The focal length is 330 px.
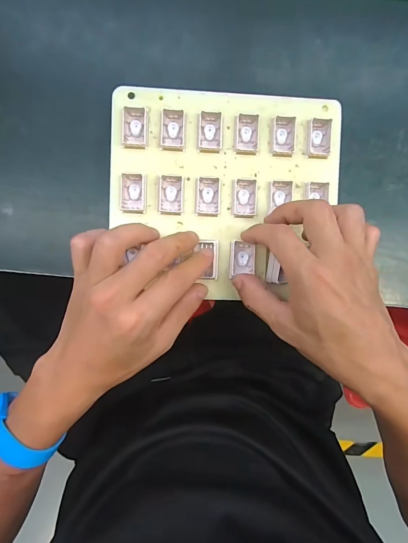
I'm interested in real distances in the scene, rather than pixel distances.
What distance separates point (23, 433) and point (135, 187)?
213mm

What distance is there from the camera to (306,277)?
22.0 centimetres

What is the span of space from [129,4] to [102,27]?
32 millimetres

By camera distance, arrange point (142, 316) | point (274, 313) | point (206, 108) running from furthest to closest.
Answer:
point (206, 108), point (274, 313), point (142, 316)

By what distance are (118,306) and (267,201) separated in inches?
6.19

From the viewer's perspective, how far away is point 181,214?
0.929 feet

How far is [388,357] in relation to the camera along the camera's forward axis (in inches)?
8.98

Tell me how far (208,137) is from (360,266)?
166 mm

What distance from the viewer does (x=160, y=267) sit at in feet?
0.747

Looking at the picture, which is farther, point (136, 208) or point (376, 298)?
point (136, 208)

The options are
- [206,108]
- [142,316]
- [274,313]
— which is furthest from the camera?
[206,108]

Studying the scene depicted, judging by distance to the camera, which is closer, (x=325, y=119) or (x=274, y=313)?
(x=274, y=313)

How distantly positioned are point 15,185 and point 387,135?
35.5 centimetres

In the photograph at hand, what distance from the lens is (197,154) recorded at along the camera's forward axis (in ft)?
0.926

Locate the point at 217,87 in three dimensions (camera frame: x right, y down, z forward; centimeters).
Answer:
(1.2, -17.2, 30.6)

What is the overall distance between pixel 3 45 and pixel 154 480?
1.349ft

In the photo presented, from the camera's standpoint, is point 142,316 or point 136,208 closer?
point 142,316

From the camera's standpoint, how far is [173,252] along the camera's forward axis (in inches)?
9.22

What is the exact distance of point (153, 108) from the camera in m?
0.278

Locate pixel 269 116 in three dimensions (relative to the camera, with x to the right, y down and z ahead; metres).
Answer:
(0.057, -0.134, 0.283)

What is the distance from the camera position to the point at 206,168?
0.283 metres

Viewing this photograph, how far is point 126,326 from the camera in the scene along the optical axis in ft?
0.695

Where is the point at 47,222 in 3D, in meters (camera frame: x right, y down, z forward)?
(-0.143, -0.045, 0.300)
